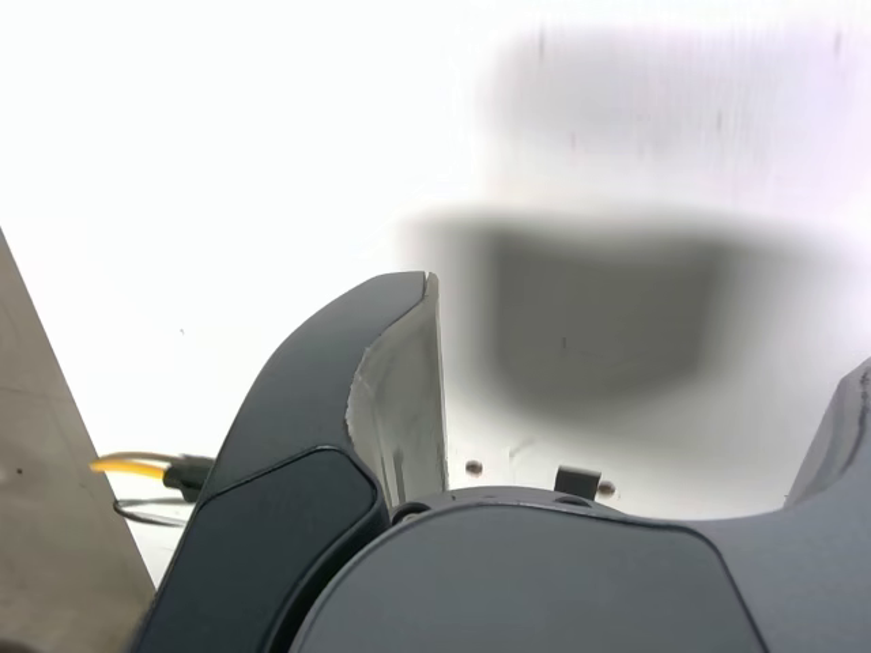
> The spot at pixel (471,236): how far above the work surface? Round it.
roughly 0 cm
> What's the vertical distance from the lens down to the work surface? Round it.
roughly 19 cm
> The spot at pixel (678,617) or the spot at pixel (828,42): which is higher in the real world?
the spot at pixel (678,617)
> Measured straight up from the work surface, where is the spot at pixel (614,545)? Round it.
roughly 15 cm
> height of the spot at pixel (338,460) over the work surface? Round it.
roughly 14 cm
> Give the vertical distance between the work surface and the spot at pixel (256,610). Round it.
roughly 16 cm
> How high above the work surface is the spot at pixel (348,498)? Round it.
roughly 15 cm
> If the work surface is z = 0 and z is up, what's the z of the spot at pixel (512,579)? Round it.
roughly 16 cm
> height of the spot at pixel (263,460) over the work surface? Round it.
roughly 14 cm
